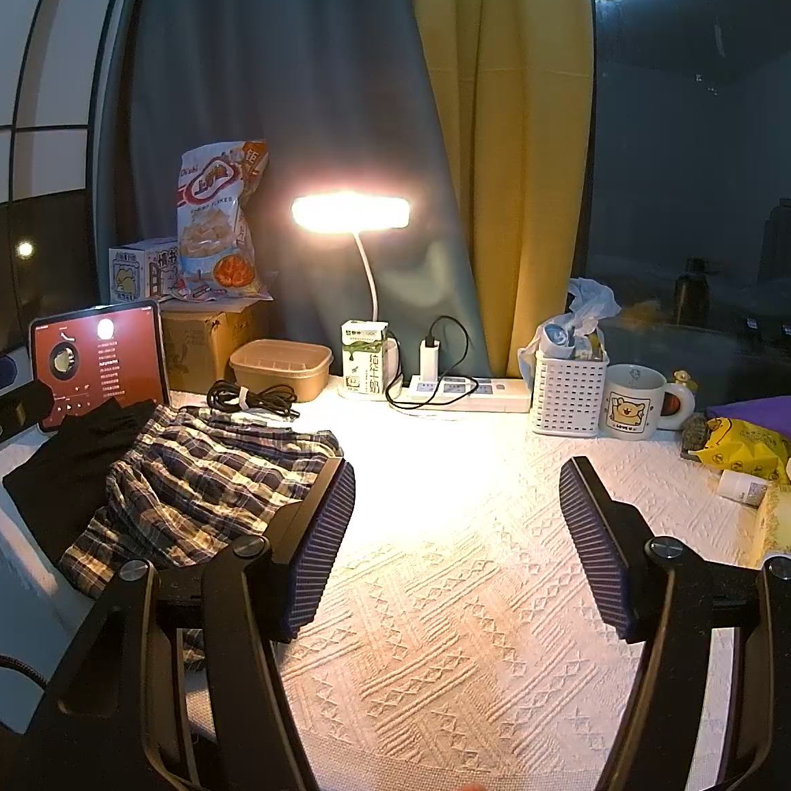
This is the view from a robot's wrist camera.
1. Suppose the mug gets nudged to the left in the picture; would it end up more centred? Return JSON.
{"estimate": "yes"}
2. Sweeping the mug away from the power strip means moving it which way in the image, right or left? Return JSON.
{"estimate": "right"}
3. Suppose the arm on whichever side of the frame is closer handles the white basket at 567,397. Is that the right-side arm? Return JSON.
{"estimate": "yes"}
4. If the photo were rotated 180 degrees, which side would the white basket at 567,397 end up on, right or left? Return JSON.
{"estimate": "left"}
